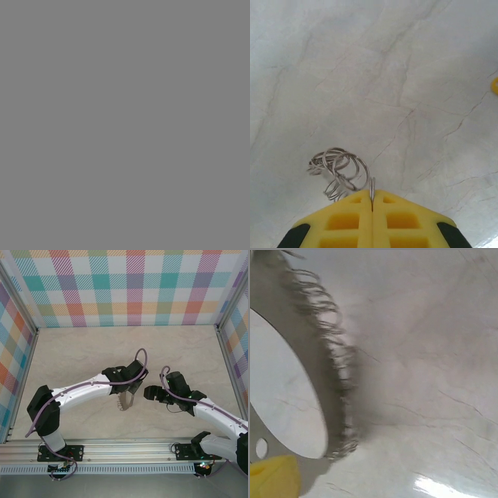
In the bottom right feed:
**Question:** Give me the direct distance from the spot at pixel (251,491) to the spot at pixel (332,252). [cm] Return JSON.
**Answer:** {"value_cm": 24.8}

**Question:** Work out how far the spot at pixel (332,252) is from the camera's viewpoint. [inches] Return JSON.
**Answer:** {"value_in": 10.9}

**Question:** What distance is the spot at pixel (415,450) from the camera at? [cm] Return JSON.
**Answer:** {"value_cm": 20.9}

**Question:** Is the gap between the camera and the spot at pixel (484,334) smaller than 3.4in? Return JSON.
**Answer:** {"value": false}

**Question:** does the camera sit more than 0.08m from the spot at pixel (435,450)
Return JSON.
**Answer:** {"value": true}

